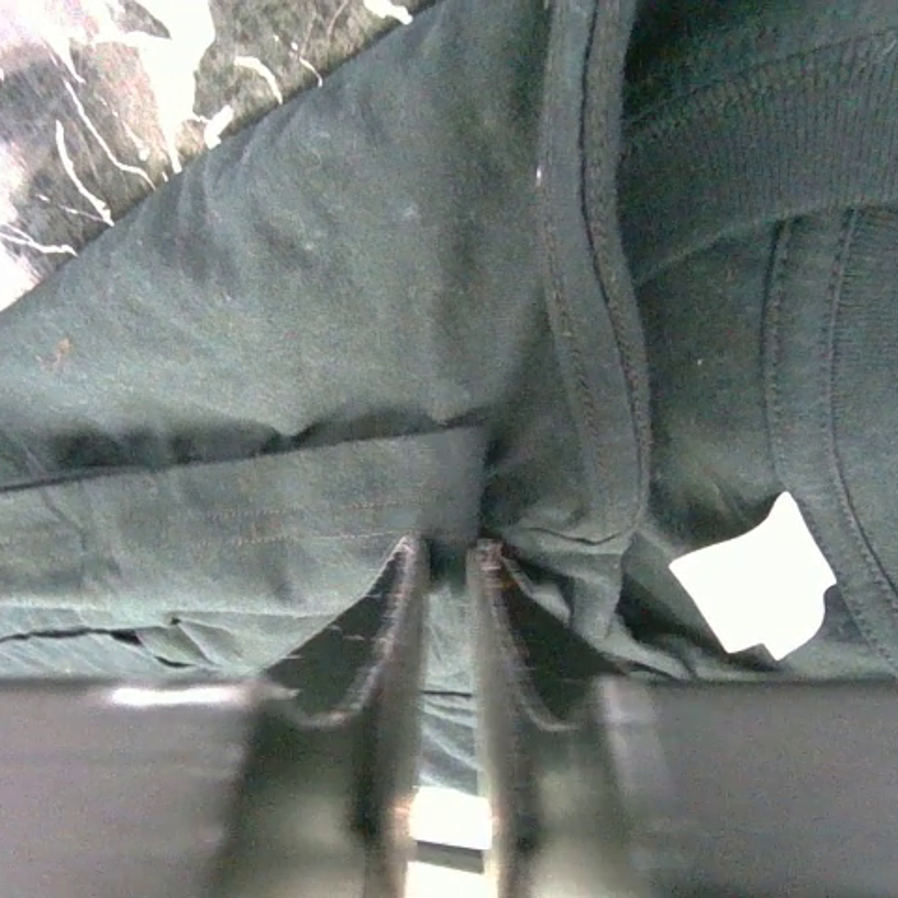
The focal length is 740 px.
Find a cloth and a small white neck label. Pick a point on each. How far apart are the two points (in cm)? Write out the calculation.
Cloth: at (395, 318), depth ~ 13.4 cm
Small white neck label: at (756, 584), depth ~ 15.1 cm
Offset in the image plane ~ 9.0 cm
Depth offset = 15.1 - 13.4 = 1.7 cm
Straight-line distance = sqrt(offset in the image plane**2 + depth offset**2) = sqrt(9.0**2 + 1.7**2) = 9.2 cm
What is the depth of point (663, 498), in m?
0.150
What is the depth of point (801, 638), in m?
0.158
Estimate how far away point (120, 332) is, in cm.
16.4
